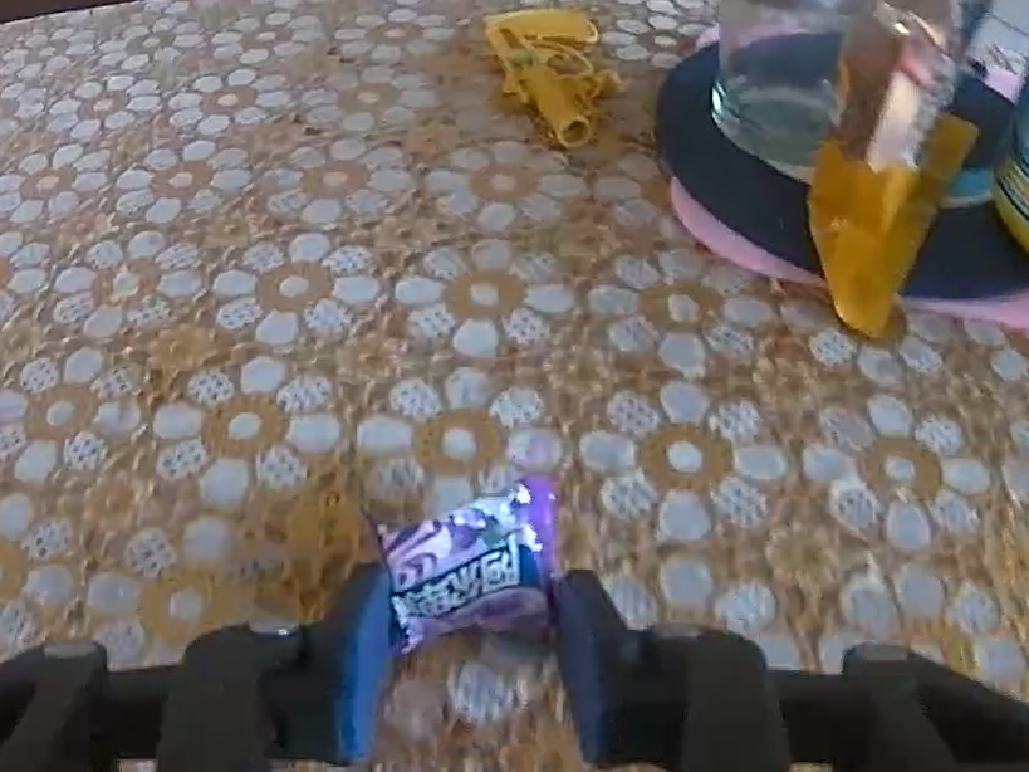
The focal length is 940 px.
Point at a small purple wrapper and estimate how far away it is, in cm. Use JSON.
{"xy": [473, 566], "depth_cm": 13.3}
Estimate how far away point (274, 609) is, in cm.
17.5
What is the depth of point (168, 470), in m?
0.20
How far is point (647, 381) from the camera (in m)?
0.21
